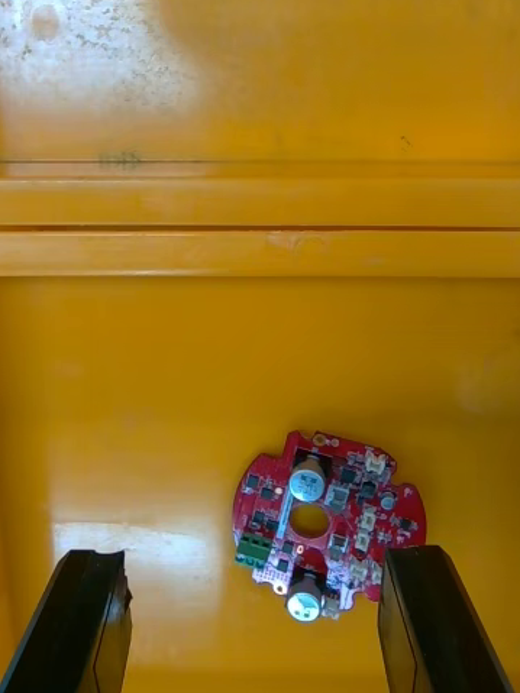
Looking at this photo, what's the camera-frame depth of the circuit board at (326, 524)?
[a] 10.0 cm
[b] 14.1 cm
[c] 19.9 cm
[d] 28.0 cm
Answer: d
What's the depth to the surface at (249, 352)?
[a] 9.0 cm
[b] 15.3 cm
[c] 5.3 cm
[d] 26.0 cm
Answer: d
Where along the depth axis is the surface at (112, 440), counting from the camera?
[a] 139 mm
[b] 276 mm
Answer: b
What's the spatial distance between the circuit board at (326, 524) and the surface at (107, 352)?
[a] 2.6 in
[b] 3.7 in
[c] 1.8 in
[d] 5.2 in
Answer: d
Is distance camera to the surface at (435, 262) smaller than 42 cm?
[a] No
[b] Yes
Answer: b
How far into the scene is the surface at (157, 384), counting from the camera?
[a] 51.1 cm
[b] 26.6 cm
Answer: b
